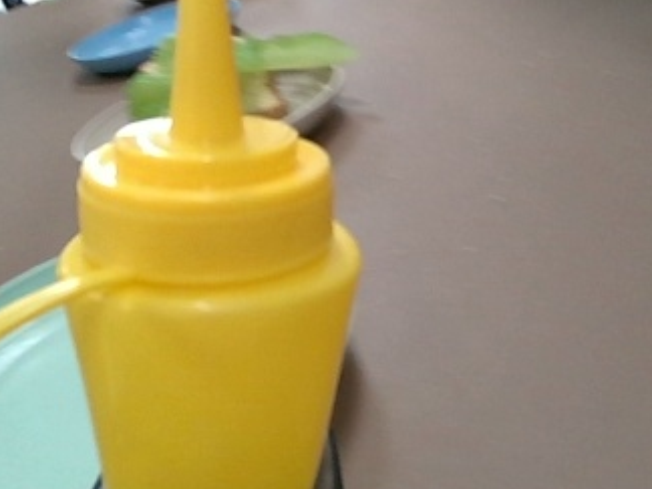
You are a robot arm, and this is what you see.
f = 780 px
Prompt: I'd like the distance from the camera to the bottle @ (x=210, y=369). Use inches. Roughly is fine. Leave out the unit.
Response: 4

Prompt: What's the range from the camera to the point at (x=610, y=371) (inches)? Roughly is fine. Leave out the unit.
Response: 11

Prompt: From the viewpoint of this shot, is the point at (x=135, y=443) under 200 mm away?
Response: Yep

